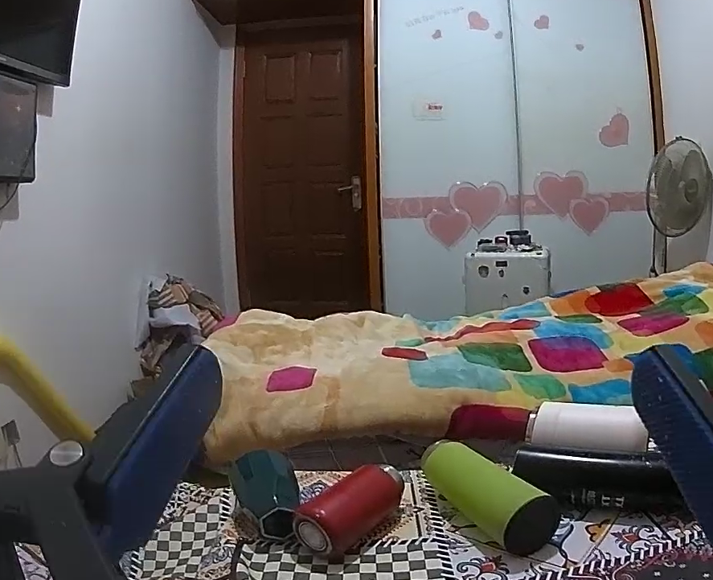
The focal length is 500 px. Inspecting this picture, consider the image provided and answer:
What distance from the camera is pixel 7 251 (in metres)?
1.194

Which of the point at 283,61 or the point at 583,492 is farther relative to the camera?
the point at 283,61

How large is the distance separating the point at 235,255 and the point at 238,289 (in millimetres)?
219

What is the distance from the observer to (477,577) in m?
0.378

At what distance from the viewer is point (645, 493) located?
399 millimetres

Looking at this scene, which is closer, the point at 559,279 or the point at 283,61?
the point at 559,279

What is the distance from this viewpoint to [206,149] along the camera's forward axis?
9.278 ft

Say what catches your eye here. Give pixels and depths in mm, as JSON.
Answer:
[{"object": "dark teal faceted cup", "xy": [264, 491], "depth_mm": 467}, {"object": "colourful blanket", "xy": [507, 357], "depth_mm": 992}]

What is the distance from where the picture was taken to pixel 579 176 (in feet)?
7.424

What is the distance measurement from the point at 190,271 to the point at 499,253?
5.376 ft

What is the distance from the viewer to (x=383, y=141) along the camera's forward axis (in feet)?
7.733

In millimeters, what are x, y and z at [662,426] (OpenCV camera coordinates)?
(66, 34, 92)

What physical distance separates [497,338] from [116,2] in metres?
1.912

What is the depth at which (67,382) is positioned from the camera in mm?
1469

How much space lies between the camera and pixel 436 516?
489 mm

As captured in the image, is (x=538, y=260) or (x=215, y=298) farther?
(x=215, y=298)

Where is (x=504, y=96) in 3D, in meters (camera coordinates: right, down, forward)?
(0.728, -0.953, 2.241)

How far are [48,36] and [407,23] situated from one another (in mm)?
1741
